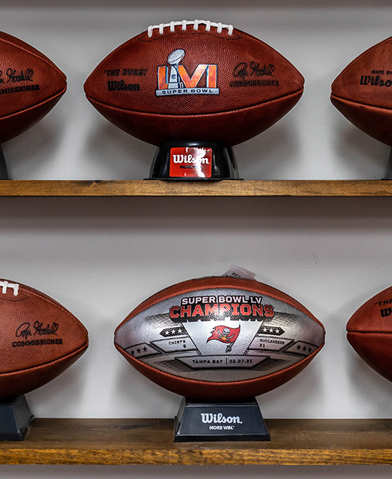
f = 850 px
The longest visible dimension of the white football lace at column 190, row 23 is 11.2 centimetres.
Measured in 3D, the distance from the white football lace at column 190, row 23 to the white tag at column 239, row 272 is 34.9 centimetres.
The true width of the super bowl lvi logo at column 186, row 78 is 7.7 centimetres.
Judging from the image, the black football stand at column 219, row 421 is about 12.0 centimetres long.
